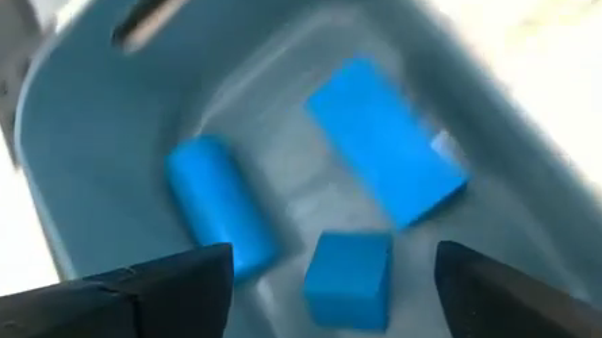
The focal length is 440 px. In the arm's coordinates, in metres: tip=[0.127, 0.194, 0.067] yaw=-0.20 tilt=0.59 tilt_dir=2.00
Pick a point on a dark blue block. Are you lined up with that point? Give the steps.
Dark blue block: pixel (346, 283)
Going straight down, the gripper lands at: (387, 253)
Offset right in the image ≈ -0.016 m
Offset up in the image ≈ -0.012 m
Image right, in the arm's axes = (cos(yaw), sin(yaw)) = (cos(-0.20), sin(-0.20)) = (0.980, -0.199)
Image up, in the arm's axes = (-sin(yaw), cos(yaw)) = (0.199, 0.980)
Move = offset right × image right + offset up × image up = -0.016 × (0.980, -0.199) + (-0.012) × (0.199, 0.980) = (-0.018, -0.009) m
New position = tip + move = (0.127, 0.194) + (-0.018, -0.009) = (0.109, 0.185) m
Length of the move = √((-0.018)² + (-0.009)²) = 0.02012 m
Lined up (within 0.02 m)? 0.02012 ≥ 0.02, so no
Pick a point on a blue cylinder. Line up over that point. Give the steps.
Blue cylinder: pixel (223, 214)
Going straight down, the gripper lands at: (387, 253)
Offset right in the image ≈ -0.070 m
Offset up in the image ≈ 0.016 m
Image right, in the arm's axes = (cos(yaw), sin(yaw)) = (cos(-0.20), sin(-0.20)) = (0.980, -0.199)
Image up, in the arm's axes = (-sin(yaw), cos(yaw)) = (0.199, 0.980)
Move = offset right × image right + offset up × image up = -0.070 × (0.980, -0.199) + 0.016 × (0.199, 0.980) = (-0.065, 0.030) m
New position = tip + move = (0.127, 0.194) + (-0.065, 0.030) = (0.062, 0.224) m
Length of the move = √((-0.065)² + 0.030²) = 0.072 m
Lined up before moving (within 0.02 m)? 0.072 ≥ 0.02, so no
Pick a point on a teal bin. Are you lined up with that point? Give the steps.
Teal bin: pixel (298, 6)
Going straight down, the gripper lands at: (387, 253)
Offset right in the image ≈ -0.033 m
Offset up in the image ≈ 0.109 m
Image right, in the arm's axes = (cos(yaw), sin(yaw)) = (cos(-0.20), sin(-0.20)) = (0.980, -0.199)
Image up, in the arm's axes = (-sin(yaw), cos(yaw)) = (0.199, 0.980)
Move = offset right × image right + offset up × image up = -0.033 × (0.980, -0.199) + 0.109 × (0.199, 0.980) = (-0.011, 0.113) m
New position = tip + move = (0.127, 0.194) + (-0.011, 0.113) = (0.116, 0.307) m
Length of the move = √((-0.011)² + 0.113²) = 0.114 m
Lined up (within 0.02 m)? 0.114 ≥ 0.02, so no
